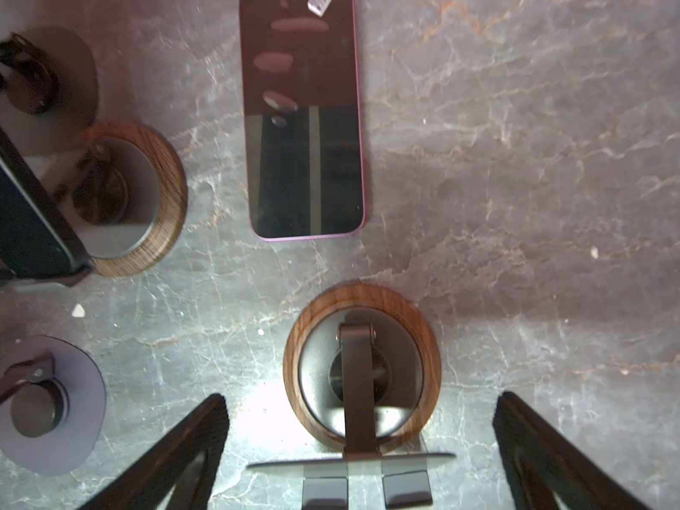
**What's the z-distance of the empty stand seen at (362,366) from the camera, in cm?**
Approximately 15.7 cm

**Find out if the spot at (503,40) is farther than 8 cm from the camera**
Yes

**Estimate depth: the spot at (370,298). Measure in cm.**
Approximately 16.7 cm

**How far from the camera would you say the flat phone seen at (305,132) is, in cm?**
Approximately 17.1 cm

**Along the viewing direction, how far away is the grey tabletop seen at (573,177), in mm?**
Approximately 157 mm

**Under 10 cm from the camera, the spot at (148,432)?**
No

